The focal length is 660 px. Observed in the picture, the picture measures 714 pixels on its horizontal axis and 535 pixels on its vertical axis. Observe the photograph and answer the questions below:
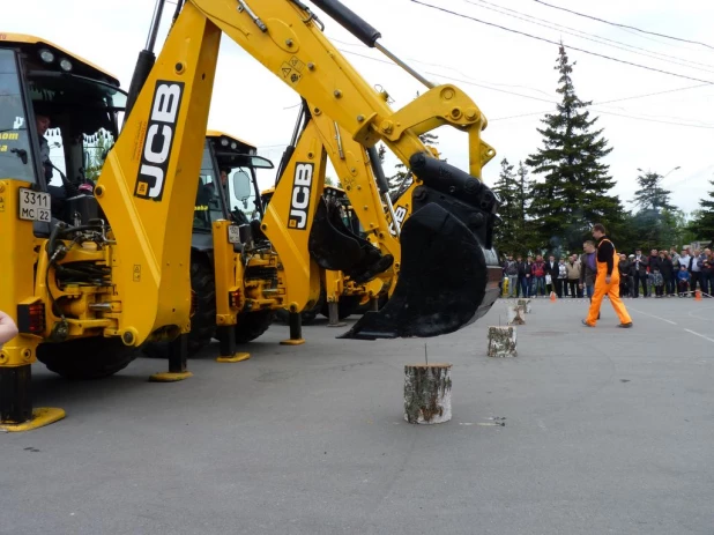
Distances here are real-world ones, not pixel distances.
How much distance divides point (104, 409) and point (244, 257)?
3.34 meters

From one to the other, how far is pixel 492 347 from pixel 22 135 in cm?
630

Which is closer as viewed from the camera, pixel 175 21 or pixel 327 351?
pixel 175 21

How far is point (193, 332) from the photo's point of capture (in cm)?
917

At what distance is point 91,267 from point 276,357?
3.55 metres

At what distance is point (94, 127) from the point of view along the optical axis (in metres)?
7.53

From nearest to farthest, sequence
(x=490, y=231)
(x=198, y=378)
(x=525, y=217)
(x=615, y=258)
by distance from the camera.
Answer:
(x=490, y=231), (x=198, y=378), (x=615, y=258), (x=525, y=217)

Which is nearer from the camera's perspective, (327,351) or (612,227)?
(327,351)

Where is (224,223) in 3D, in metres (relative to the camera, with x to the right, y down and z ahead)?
(-1.73, -0.57, 8.62)

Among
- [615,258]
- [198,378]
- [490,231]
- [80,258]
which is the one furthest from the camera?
[615,258]

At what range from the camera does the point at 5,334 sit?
2793mm

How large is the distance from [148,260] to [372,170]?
19.0 ft

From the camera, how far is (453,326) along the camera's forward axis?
15.2ft

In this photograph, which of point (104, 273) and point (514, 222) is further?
point (514, 222)

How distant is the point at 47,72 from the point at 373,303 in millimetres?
9717

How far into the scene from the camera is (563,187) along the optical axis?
45.0 metres

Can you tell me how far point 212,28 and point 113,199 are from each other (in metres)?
1.90

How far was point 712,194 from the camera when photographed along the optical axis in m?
45.1

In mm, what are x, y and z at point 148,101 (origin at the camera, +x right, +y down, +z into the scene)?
(-2027, -1617, 6418)

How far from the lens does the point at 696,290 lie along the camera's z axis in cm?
2391

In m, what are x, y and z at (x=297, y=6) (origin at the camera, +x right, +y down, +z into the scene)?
(-0.52, -2.28, 5.77)

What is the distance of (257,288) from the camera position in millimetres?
9797

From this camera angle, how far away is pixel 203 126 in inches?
260
